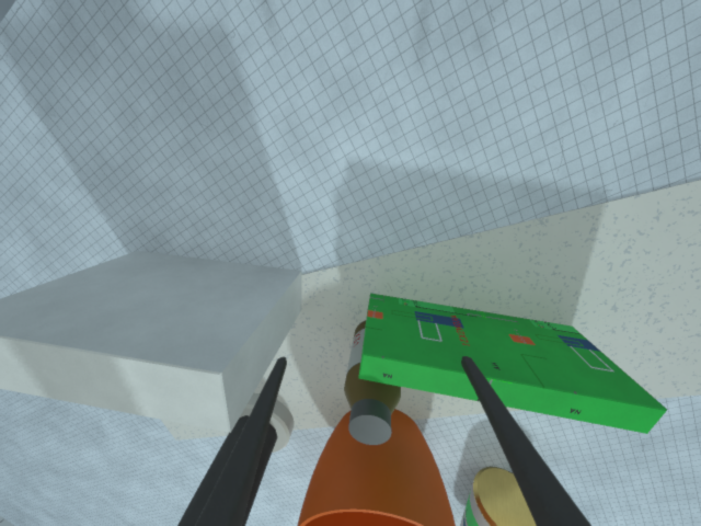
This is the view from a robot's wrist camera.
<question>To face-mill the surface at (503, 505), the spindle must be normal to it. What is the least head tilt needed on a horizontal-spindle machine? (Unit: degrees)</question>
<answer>0</answer>
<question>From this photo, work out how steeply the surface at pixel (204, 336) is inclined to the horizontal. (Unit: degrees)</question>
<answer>90</answer>
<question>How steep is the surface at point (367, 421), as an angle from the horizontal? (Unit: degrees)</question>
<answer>1</answer>
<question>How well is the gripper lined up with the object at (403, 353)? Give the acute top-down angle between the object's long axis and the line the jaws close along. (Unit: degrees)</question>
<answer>7</answer>
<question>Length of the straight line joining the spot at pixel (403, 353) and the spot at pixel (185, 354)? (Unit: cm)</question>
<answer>13.5</answer>
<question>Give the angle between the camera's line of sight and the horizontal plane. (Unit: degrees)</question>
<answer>67</answer>
